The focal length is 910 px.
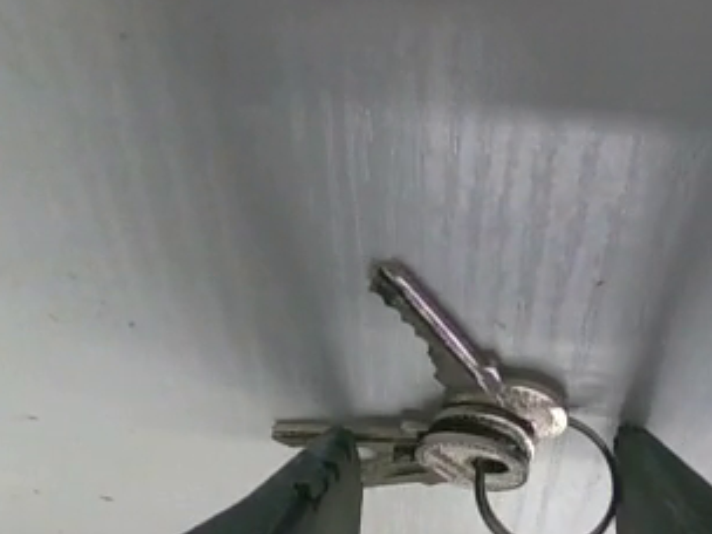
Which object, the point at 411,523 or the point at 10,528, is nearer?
the point at 411,523

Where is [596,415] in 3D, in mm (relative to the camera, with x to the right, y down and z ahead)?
(38, 24, 140)

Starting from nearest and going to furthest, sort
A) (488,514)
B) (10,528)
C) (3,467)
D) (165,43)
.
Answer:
(165,43) → (488,514) → (3,467) → (10,528)

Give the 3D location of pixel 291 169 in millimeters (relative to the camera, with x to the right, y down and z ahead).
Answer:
(-7, -11, 111)

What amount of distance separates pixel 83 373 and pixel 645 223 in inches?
3.63

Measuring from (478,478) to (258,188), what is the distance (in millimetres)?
64

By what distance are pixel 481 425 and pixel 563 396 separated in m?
0.013

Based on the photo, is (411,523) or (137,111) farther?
(411,523)

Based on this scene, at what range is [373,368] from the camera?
0.139m

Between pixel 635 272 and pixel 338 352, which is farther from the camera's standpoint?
pixel 338 352

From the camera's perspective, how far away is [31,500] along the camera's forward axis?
19.1cm

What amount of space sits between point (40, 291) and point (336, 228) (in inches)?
1.85

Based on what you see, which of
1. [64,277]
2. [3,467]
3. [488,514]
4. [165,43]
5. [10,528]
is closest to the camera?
[165,43]

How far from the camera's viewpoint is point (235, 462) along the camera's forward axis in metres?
0.167

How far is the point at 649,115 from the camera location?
0.096 m

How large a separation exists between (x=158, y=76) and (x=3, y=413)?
8.6cm

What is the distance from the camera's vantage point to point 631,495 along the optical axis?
0.123 metres

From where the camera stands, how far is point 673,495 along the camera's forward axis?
104 millimetres

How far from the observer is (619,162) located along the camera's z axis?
0.101 m

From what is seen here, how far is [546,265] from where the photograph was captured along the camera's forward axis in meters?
0.116

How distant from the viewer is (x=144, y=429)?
16.3cm

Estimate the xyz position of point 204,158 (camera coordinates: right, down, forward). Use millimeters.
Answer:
(-17, -13, 112)

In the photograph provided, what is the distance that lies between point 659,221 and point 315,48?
0.147 ft
